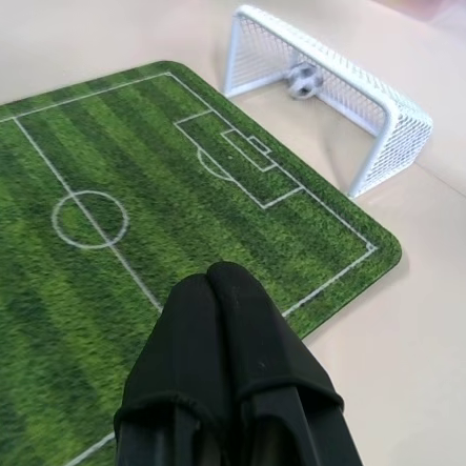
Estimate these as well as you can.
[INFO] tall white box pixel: Tall white box not found.
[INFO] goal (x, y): x=331, y=94
